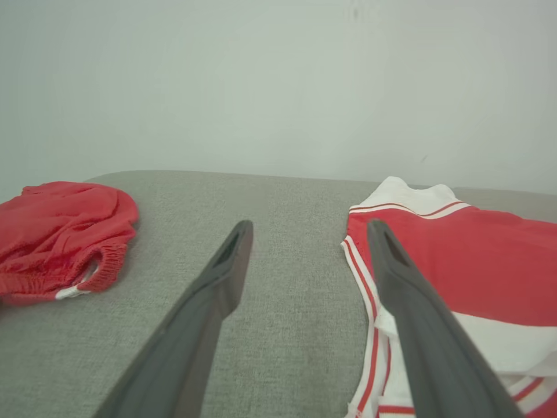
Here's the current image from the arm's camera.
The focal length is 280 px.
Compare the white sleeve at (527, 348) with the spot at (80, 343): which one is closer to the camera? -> It looks like the white sleeve at (527, 348) is nearer.
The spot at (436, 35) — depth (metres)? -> About 0.493 m.
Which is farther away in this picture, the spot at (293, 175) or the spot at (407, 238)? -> The spot at (293, 175), by depth.
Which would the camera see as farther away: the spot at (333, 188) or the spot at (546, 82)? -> The spot at (546, 82) lies farther out.
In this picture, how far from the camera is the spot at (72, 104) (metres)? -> Maybe 0.608 m.
